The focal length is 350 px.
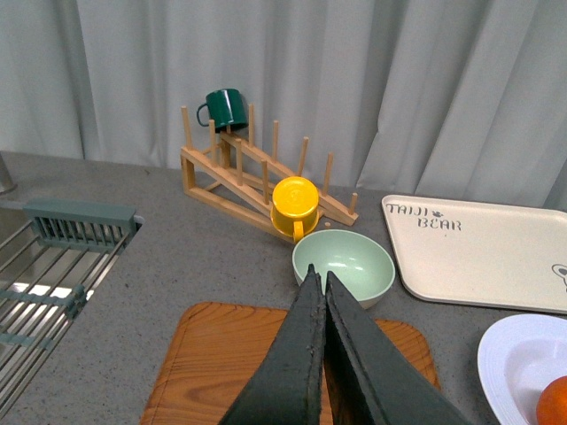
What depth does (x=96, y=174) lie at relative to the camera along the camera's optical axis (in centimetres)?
74.1

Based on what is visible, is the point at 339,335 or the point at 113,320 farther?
the point at 113,320

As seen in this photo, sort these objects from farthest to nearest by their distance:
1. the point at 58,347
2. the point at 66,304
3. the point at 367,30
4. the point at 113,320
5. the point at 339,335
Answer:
the point at 367,30 → the point at 66,304 → the point at 113,320 → the point at 58,347 → the point at 339,335

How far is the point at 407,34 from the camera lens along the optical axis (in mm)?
576

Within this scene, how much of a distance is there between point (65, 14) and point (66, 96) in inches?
5.93

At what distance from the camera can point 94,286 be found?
1.817ft

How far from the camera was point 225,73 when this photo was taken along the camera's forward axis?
26.26 inches

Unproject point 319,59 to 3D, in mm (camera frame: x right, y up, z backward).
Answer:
(65, 284, -630)

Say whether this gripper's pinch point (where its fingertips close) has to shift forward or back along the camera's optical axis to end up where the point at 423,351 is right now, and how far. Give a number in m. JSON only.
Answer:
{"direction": "forward", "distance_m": 0.313}

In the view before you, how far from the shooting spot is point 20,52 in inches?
26.13

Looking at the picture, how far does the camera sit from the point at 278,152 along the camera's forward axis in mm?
735

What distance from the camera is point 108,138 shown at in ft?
2.472

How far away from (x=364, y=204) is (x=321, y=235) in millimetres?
225

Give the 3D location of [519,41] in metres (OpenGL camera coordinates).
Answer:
(0.383, 0.286, -0.567)

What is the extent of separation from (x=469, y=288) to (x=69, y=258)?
26.11 inches

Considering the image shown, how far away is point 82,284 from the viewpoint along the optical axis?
22.27 inches

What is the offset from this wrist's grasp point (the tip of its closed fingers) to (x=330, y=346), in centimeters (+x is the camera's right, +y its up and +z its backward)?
(0.1, -1.2, 1.8)

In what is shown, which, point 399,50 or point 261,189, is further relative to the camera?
point 261,189

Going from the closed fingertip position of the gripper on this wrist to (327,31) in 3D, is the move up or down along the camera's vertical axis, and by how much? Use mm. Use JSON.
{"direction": "up", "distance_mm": 333}

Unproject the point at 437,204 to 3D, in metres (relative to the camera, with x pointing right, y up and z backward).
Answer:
(0.312, 0.027, -0.714)

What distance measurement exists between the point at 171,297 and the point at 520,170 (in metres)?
0.694

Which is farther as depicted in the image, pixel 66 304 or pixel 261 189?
pixel 261 189

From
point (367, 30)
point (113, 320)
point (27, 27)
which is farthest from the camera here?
point (27, 27)

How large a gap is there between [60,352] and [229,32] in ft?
1.835

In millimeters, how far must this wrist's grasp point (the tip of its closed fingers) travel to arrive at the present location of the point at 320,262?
423

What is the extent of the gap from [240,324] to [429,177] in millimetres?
503

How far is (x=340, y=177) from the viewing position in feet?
2.449
